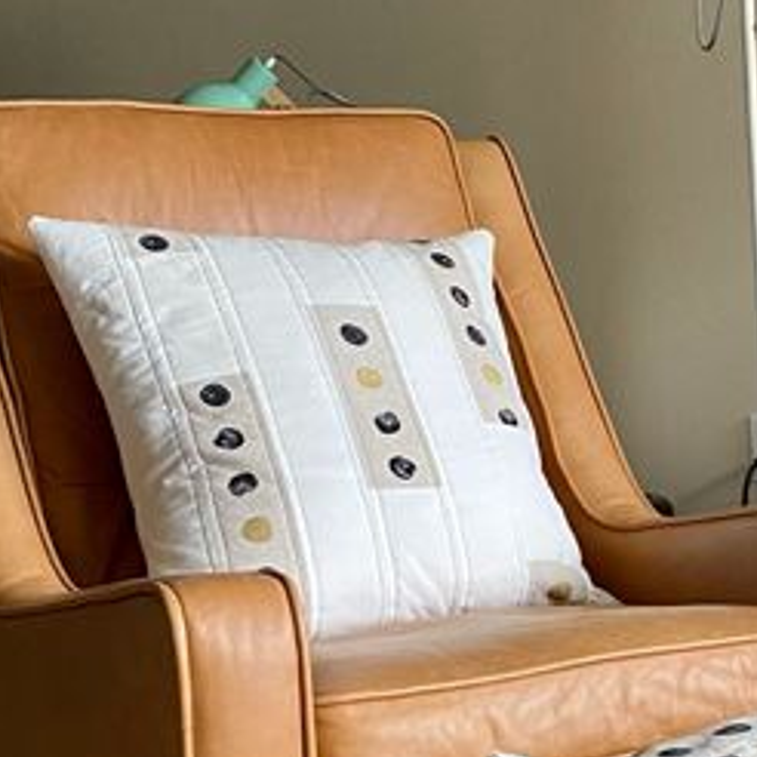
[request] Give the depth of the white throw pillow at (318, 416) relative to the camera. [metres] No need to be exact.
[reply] 2.70 metres.
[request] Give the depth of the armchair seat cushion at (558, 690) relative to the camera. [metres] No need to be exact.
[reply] 2.44 metres.
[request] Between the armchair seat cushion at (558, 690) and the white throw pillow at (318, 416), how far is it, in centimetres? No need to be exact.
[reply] 42 centimetres.
